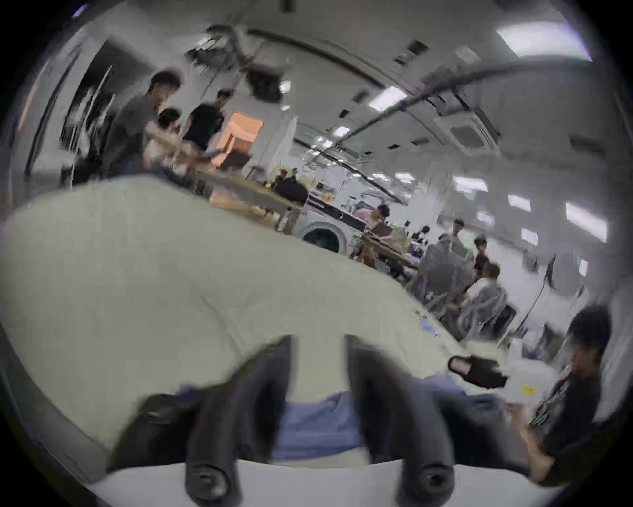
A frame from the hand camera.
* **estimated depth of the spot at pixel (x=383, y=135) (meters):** 7.35
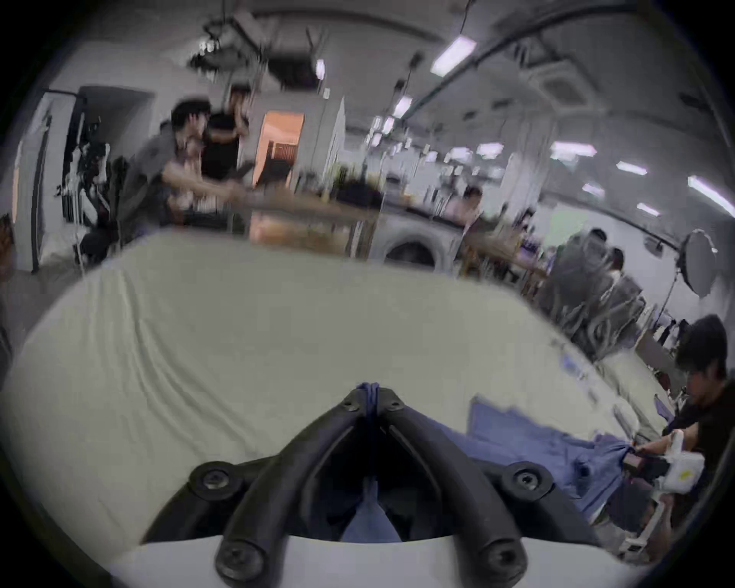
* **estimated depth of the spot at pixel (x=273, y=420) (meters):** 0.27
